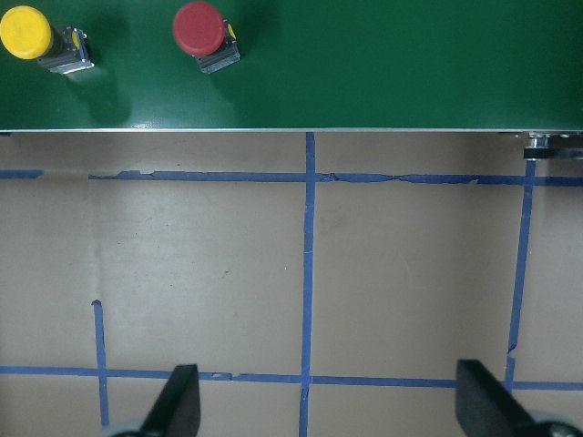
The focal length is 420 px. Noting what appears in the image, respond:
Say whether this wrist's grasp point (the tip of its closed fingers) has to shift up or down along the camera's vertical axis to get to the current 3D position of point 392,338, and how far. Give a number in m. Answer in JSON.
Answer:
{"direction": "down", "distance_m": 0.081}

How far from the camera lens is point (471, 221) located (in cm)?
46.9

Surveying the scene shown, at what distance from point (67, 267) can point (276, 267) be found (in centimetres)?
24.4

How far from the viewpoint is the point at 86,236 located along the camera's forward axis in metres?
0.487

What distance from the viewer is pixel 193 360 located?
19.91 inches

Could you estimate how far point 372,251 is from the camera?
1.569 ft

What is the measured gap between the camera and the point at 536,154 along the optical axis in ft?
1.362

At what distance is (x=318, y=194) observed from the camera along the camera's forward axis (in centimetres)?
47.0

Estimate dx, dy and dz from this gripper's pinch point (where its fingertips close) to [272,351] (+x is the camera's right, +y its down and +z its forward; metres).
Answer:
(-0.036, 0.100, 0.340)

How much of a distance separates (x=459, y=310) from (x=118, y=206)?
0.406 meters

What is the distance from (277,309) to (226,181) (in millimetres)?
159

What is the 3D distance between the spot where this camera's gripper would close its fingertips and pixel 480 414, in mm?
56

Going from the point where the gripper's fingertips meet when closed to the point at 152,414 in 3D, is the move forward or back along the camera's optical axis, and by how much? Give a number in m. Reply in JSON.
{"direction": "back", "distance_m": 0.048}

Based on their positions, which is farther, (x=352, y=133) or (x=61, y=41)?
(x=352, y=133)

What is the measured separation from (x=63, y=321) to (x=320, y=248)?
31.8 cm

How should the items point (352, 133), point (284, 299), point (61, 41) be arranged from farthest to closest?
point (284, 299)
point (352, 133)
point (61, 41)

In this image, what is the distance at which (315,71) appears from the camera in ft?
1.245

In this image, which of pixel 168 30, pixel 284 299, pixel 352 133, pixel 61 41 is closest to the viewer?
pixel 61 41

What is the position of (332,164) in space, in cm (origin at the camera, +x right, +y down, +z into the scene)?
(4.2, -6.0, 46.5)

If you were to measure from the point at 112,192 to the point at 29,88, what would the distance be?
13.2cm

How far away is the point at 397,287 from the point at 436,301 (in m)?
0.048

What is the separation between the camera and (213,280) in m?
0.490

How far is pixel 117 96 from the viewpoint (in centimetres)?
39.0

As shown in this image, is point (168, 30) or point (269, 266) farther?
point (269, 266)

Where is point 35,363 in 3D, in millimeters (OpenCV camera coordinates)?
(-314, 177, 513)

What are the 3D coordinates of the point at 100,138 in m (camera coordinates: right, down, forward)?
(-0.214, -0.089, 0.470)

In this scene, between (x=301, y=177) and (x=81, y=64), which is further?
(x=301, y=177)
